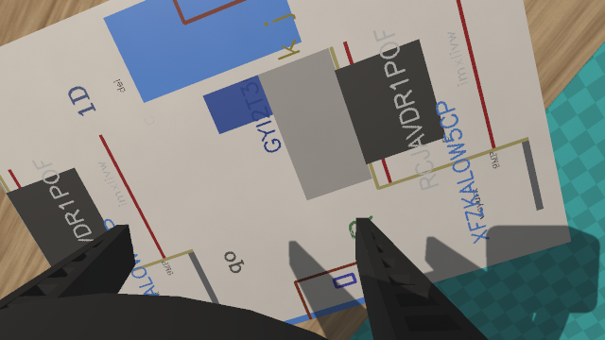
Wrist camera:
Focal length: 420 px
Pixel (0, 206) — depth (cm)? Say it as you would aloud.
Twenty-four centimetres.

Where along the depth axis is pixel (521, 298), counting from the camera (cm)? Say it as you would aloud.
Twenty-six centimetres.

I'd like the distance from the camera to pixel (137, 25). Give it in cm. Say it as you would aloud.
Twenty-one centimetres.

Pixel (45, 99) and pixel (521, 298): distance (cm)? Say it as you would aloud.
Thirty centimetres.

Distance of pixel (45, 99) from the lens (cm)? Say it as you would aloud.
Twenty-two centimetres.

